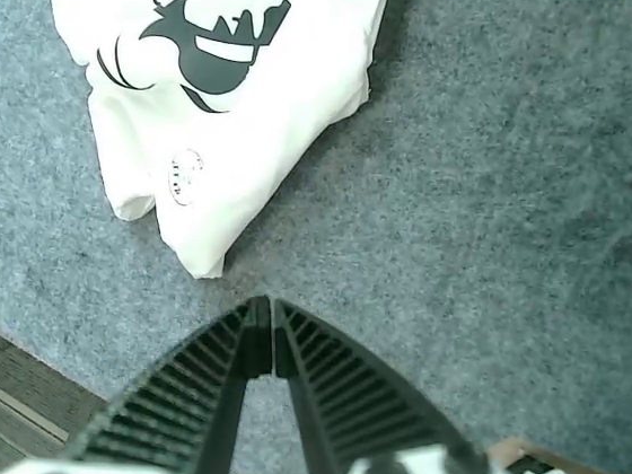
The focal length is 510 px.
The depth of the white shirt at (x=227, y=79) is 221 mm.
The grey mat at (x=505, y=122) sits 223 mm from the camera.
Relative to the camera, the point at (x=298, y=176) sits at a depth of 240 mm.
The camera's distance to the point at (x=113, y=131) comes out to 243 mm.
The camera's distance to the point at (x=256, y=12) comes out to 219 mm.
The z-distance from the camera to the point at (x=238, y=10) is 220 mm.
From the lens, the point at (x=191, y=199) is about 225 mm away.
